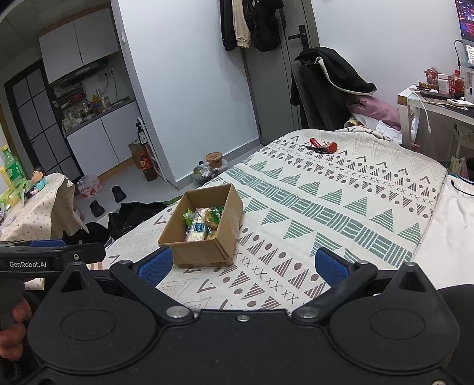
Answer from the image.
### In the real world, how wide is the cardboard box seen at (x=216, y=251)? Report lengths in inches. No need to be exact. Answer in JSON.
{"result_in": 7}

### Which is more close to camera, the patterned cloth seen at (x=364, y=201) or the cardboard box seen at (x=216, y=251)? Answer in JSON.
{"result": "cardboard box"}

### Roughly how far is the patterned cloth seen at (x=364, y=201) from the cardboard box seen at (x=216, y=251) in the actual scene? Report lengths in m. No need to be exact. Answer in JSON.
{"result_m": 0.41}

